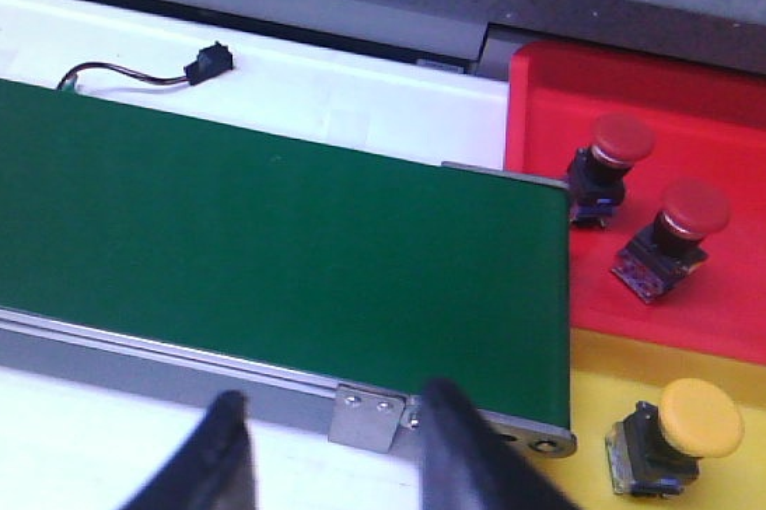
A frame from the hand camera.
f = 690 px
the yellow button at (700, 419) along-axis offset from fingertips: 175 millimeters
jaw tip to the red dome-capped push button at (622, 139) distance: 364 millimeters
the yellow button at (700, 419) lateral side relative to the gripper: Right
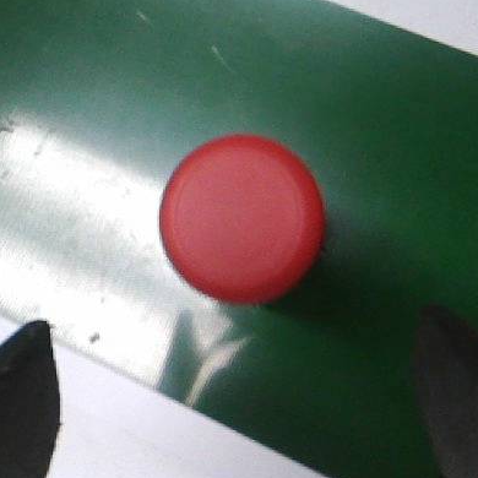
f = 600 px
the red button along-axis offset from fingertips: 23 millimeters
